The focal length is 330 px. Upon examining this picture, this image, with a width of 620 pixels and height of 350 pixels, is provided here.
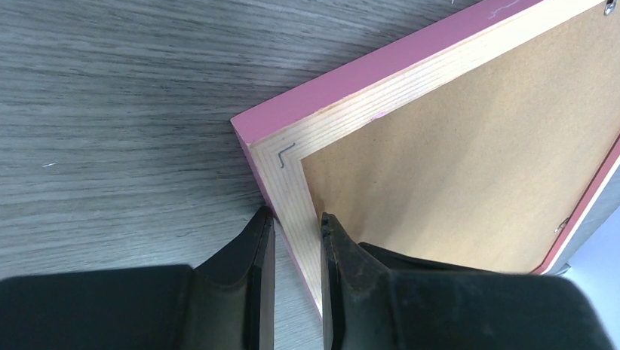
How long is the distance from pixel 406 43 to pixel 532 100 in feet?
0.369

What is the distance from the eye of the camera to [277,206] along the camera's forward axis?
128 millimetres

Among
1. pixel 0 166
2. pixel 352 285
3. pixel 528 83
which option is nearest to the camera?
pixel 352 285

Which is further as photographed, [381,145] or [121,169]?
[381,145]

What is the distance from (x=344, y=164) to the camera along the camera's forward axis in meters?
0.143

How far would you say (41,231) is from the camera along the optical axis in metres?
0.104

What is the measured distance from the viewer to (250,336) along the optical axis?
0.257ft

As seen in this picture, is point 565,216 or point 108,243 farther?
point 565,216

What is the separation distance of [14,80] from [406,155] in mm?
147

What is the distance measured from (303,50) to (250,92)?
24mm

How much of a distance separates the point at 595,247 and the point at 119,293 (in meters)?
0.832

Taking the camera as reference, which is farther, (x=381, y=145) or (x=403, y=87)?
(x=381, y=145)

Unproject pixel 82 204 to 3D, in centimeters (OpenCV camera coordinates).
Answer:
(-7.5, 1.0, 10.6)

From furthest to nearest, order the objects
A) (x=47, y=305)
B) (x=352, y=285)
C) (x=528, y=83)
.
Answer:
(x=528, y=83), (x=352, y=285), (x=47, y=305)

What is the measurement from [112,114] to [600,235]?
0.812m

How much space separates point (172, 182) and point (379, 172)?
93mm

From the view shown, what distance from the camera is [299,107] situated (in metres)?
0.112

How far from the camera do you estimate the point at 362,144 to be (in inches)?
5.52

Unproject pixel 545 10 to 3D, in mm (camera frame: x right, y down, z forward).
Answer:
(99, -69, 137)

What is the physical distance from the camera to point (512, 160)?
225 mm

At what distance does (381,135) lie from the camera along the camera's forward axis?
143 millimetres

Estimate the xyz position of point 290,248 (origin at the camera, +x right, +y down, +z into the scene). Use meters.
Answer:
(-0.009, 0.034, 0.151)

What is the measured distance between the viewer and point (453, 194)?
213mm
